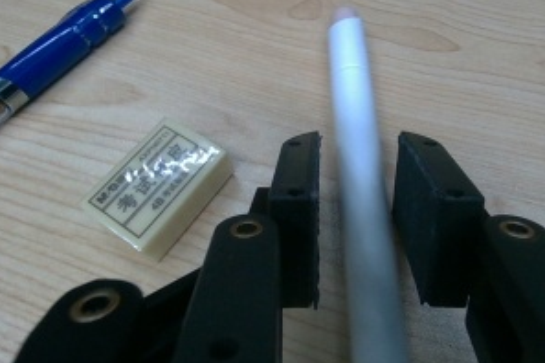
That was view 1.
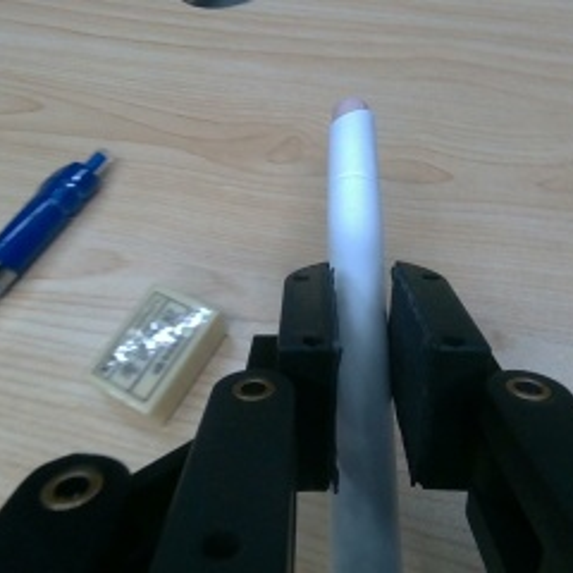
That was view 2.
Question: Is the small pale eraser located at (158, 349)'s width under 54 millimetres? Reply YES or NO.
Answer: YES.

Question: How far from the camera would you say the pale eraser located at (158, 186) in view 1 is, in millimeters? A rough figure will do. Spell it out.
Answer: One hundred millimetres.

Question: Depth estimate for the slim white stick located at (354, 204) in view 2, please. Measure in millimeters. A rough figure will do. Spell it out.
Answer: One hundred twenty-three millimetres.

